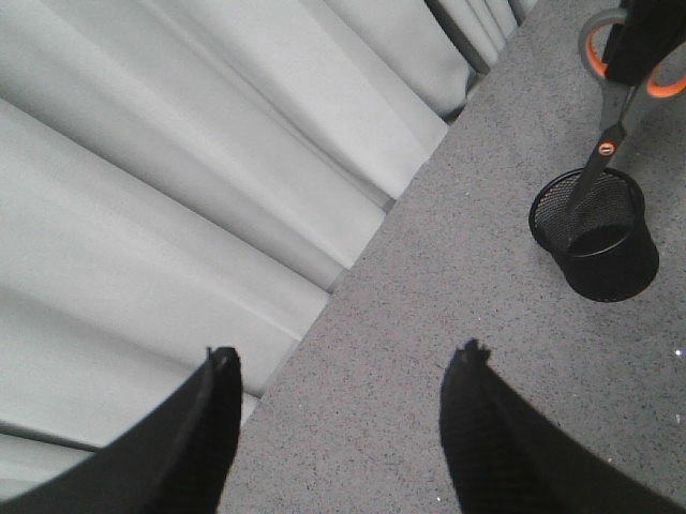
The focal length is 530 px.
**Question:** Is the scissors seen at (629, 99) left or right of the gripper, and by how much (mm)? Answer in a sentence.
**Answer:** Lining my fingers up with the scissors seen at (629, 99) takes a sideways move of 198 millimeters right.

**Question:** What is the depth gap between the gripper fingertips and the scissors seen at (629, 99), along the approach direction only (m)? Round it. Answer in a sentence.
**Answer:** The approach-axis offset between the TCP and the scissors seen at (629, 99) is 0.27 meters.

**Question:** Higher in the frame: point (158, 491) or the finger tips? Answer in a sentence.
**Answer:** The finger tips are higher in the frame.

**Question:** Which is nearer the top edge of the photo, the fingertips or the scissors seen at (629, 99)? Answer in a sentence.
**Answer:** The scissors seen at (629, 99) is closer to the top edge than the fingertips.

